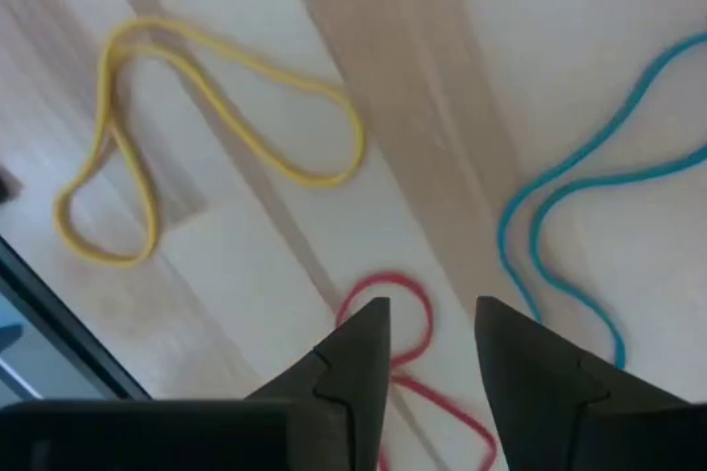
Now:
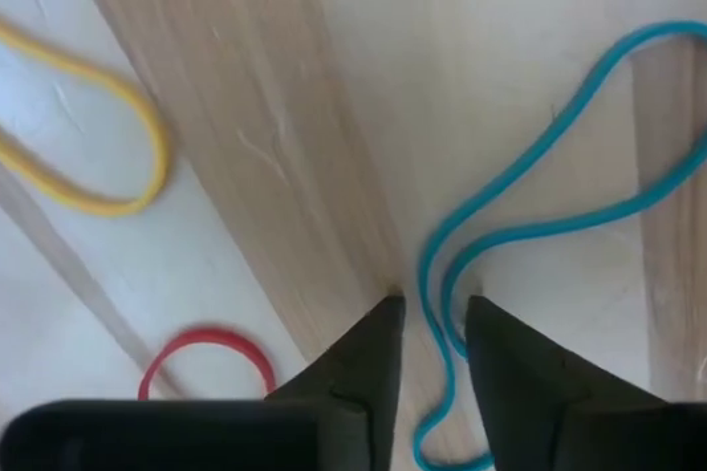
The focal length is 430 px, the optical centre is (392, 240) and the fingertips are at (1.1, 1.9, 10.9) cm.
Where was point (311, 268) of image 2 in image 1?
[463, 218]
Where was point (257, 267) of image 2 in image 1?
[424, 222]
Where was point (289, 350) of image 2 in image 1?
[444, 288]
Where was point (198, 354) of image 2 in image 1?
[376, 293]
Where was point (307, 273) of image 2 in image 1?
[460, 223]
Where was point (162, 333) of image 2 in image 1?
[351, 278]
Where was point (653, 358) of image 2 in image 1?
out of view
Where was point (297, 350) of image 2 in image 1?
[451, 287]
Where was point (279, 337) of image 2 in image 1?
[437, 279]
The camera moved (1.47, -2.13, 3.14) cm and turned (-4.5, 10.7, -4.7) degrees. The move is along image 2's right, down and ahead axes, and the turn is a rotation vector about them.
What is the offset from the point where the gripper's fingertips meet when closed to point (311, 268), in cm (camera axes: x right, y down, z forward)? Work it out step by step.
In image 1: (463, 218)
Lens distortion: small
With the camera's turn undone = (463, 218) rotated by (4.5, -10.7, 4.7) degrees = (385, 187)
Shift in y = 187 - 268 = -81 px
Pixels from centre = 187 - 240 = -53 px
Depth = (focal length * move down - pixels from centre * move ahead) / shift = (430 * (-2.13) - (-53) * 3.14) / (-81) = (-915.9 - (-166.42)) / (-81) = -749.48 / (-81) = 9.3 cm
Right of the camera = (x - centre x) * depth / focal length = (311 - 392) * 9.3 / 430 = -1.8 cm
Down from the camera = (y - centre y) * depth / focal length = (268 - 240) * 9.3 / 430 = 0.6 cm
Offset = (right, down, depth) - fingertips = (-1.8, 0.6, 9.3) - (1.1, 1.9, 10.9) = (-2.9, -1.3, -1.6) cm
Between the fingers? maybe
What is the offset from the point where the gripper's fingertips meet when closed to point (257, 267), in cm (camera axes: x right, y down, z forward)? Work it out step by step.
In image 1: (424, 222)
Lens distortion: small
With the camera's turn undone = (424, 222) rotated by (4.5, -10.7, 4.7) degrees = (346, 187)
Shift in x = 346 - 257 = 89 px
Pixels from centre = 346 - 392 = -46 px
Depth = (focal length * move right - pixels from centre * move ahead) / shift = (430 * 1.47 - (-46) * 3.14) / 89 = (632.1 - (-144.44)) / 89 = 776.54 / 89 = 8.7 cm
Right of the camera = (x - centre x) * depth / focal length = (257 - 392) * 8.7 / 430 = -2.7 cm
Down from the camera = (y - centre y) * depth / focal length = (267 - 240) * 8.7 / 430 = 0.5 cm
Offset = (right, down, depth) - fingertips = (-2.7, 0.5, 8.7) - (1.1, 1.9, 10.9) = (-3.8, -1.4, -2.2) cm
Between the fingers? no
